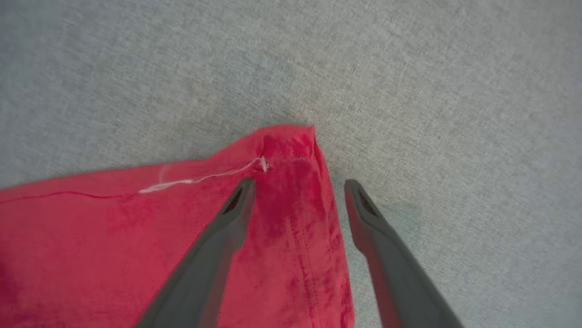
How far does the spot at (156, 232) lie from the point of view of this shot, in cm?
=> 11.0 cm.
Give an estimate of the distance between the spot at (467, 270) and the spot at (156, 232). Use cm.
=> 18.5 cm.
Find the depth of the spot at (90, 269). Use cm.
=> 11.2 cm.
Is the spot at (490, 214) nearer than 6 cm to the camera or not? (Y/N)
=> N.
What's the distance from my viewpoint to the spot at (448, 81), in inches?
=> 4.4 in.
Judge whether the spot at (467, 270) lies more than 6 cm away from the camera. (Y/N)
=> Y.
